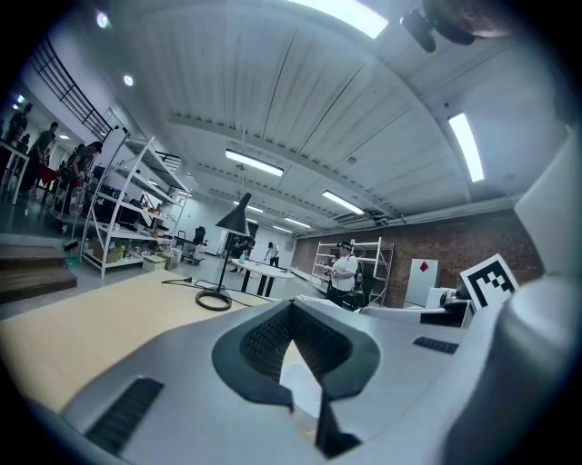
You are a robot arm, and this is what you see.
Q1. Tell me the distance from the viewpoint to the point at (x=316, y=198).
A1. That's 4.22 m.

Q2. How far off is the point at (x=260, y=179) from the point at (x=404, y=193)?
A2. Around 3.83 m, point to point.

Q3. How far from the point at (x=167, y=202) is the point at (x=372, y=171)?
A3. Just about 4.64 m.

Q4. 5.6 m — is the point at (x=260, y=179) closer than that to the camera?
A4. yes

Q5. What's the range from the camera to the point at (x=167, y=202)?
A5. 2.66 m, roughly.

